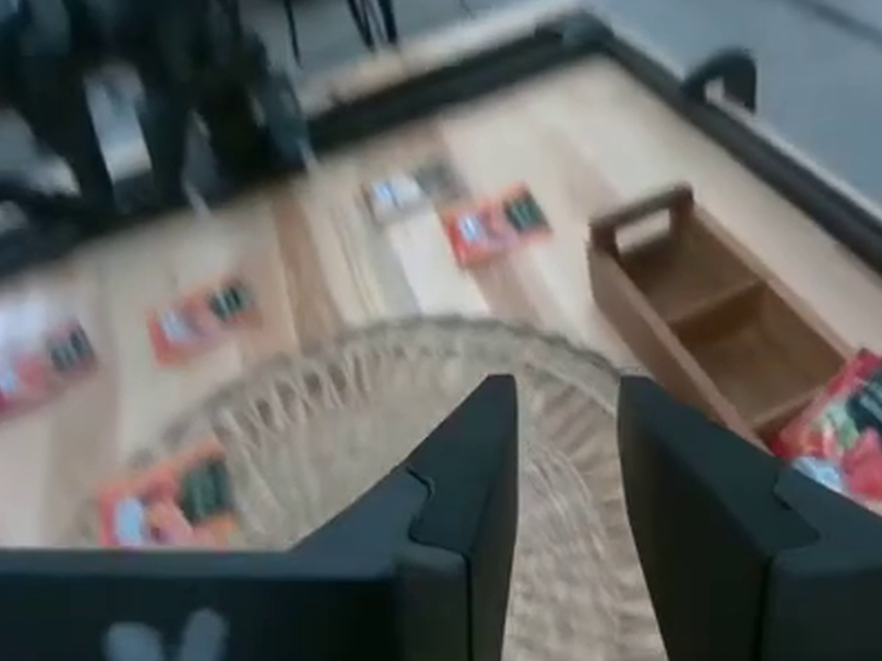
Shift the hand to face the red strawberry sachet at (x=874, y=440): how much over and up or down?
Answer: Slide 15.0 centimetres right and 11.9 centimetres down.
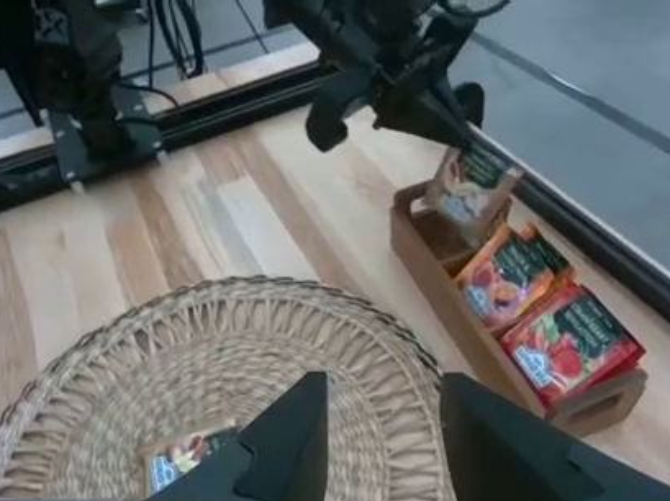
Shift the hand to face the wooden tray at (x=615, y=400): how much over and up or down?
Answer: Slide 17.6 centimetres right and 13.4 centimetres down.
